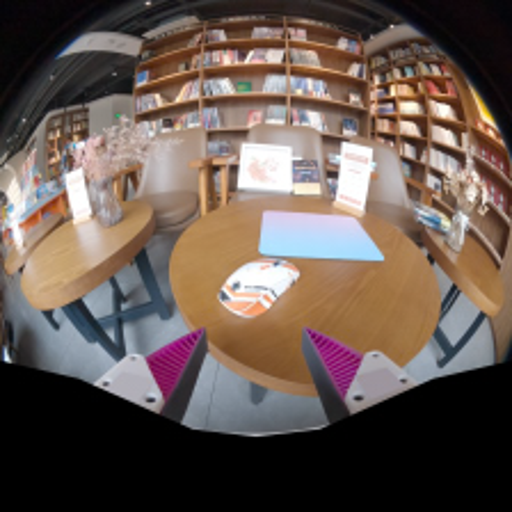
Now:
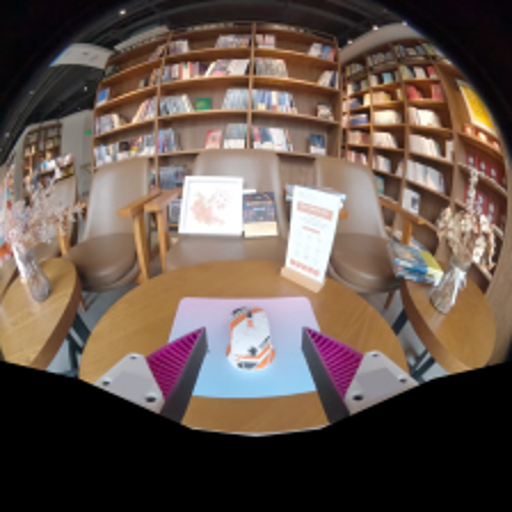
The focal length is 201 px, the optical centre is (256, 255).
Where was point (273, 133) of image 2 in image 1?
[310, 116]
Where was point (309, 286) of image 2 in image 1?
[354, 212]
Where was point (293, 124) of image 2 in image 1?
[328, 109]
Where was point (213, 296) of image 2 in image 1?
[287, 211]
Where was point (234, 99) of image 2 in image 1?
[273, 84]
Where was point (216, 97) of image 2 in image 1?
[255, 81]
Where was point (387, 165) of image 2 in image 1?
[412, 152]
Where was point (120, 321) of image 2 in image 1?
[212, 223]
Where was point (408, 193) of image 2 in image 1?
[431, 179]
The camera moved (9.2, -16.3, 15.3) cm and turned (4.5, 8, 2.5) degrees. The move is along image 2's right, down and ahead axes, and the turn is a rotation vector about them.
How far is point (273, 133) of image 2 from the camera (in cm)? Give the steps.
In image 1: (310, 116)
Lens distortion: too large to triangulate
Depth by eye ≈ 155.7 cm
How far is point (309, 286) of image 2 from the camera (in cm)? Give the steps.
In image 1: (354, 212)
Lens distortion: too large to triangulate
Depth by eye ≈ 43.2 cm
